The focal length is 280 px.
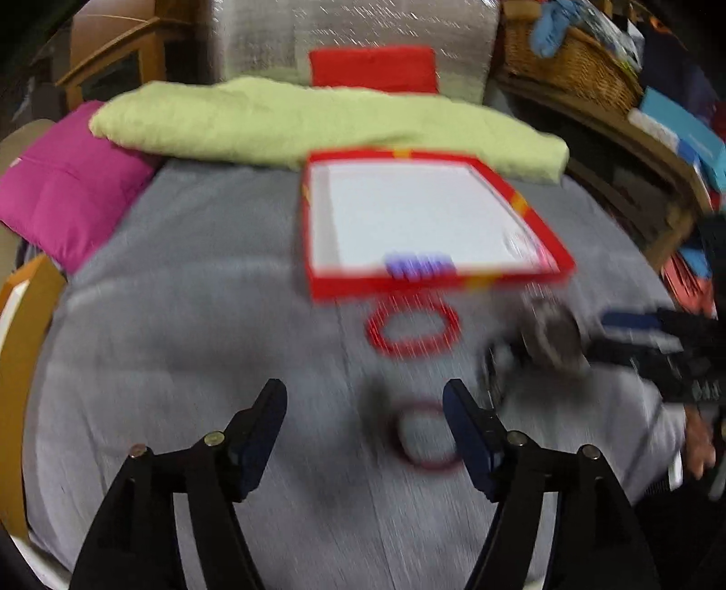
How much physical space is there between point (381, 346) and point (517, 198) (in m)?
0.282

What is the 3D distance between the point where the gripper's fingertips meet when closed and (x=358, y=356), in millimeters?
59

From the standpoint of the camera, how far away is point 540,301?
230 millimetres

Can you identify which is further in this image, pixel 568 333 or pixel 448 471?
pixel 568 333

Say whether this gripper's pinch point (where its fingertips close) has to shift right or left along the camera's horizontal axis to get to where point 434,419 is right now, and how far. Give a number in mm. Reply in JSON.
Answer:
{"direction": "right", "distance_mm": 46}

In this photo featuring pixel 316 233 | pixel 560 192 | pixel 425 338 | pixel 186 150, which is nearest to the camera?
pixel 425 338

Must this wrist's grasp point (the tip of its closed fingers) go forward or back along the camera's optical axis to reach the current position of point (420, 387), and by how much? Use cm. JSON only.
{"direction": "forward", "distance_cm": 4.6}

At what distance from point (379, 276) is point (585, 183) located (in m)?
0.965

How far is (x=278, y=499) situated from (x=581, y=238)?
493 millimetres

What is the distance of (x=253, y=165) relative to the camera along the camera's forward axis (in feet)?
1.222

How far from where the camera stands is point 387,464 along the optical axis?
0.146 m

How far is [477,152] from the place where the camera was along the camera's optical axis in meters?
0.390

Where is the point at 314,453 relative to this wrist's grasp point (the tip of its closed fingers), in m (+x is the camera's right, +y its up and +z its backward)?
(-0.028, -0.048, -0.016)

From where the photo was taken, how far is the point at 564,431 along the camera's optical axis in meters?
0.154

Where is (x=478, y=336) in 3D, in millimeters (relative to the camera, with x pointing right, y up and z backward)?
(90, -19, -202)

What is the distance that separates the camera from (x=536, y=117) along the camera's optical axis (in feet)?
2.522

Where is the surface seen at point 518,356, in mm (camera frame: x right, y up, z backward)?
(121, -35, -191)

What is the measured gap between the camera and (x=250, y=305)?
21.1 centimetres

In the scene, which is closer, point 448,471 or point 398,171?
point 448,471

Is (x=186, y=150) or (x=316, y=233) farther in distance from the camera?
(x=186, y=150)

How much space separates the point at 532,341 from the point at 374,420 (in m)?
0.145

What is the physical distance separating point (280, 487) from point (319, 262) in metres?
0.178

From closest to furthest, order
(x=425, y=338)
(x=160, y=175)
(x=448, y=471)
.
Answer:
(x=448, y=471), (x=425, y=338), (x=160, y=175)

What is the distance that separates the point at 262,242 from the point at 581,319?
0.335 metres

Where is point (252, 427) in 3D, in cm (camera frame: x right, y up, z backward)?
(-3.5, -3.7, -7.8)

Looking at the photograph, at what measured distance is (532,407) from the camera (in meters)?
0.167

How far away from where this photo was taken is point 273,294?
0.722 ft
